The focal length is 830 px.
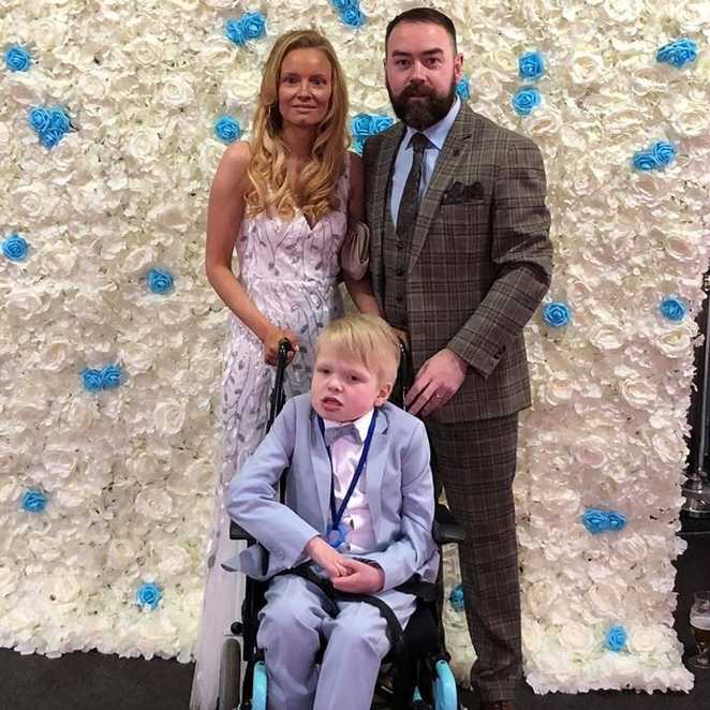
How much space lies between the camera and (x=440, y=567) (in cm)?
234

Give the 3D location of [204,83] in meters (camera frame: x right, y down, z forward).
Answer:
(-0.56, -1.01, 3.09)

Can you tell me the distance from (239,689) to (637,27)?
8.40 ft

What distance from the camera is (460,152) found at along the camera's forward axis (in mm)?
2539

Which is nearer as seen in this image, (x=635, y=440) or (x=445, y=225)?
(x=445, y=225)

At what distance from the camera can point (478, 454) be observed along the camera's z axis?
108 inches

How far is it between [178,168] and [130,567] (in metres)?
1.62

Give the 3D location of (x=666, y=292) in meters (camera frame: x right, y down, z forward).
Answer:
(1.16, -0.23, 3.09)

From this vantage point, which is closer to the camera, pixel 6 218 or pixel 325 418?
pixel 325 418

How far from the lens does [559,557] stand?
3297 millimetres

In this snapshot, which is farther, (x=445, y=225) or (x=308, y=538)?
(x=445, y=225)

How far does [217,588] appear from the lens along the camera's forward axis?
283cm

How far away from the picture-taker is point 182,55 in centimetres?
308

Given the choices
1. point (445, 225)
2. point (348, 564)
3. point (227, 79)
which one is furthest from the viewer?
point (227, 79)

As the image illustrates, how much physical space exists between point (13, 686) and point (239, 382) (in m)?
1.47

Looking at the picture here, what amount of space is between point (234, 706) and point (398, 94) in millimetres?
1834

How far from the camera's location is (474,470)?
2.76 m

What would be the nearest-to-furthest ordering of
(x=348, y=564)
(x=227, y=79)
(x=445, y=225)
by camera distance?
1. (x=348, y=564)
2. (x=445, y=225)
3. (x=227, y=79)

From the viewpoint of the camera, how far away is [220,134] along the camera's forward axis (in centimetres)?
310

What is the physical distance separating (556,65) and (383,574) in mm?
1948

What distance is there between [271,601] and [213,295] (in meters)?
1.44

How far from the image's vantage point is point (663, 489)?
3.22m

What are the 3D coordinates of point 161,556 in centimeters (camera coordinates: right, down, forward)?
(-79, 82, 339)
